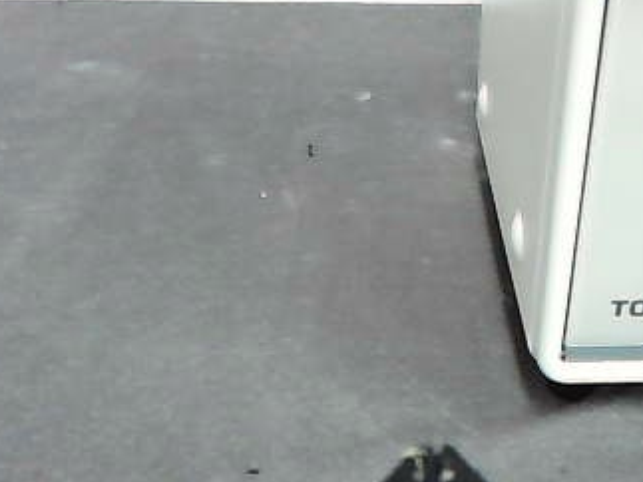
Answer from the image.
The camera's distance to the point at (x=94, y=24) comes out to 673 millimeters.
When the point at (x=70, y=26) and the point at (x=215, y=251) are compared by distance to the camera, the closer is the point at (x=215, y=251).
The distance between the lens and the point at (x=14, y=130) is 519 millimeters.
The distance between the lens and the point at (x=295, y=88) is 560 millimeters.
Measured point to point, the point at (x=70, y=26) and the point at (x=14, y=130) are 176 millimeters apart.
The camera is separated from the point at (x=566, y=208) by 255 millimeters.
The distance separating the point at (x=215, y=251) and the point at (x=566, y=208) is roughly 186 millimeters.
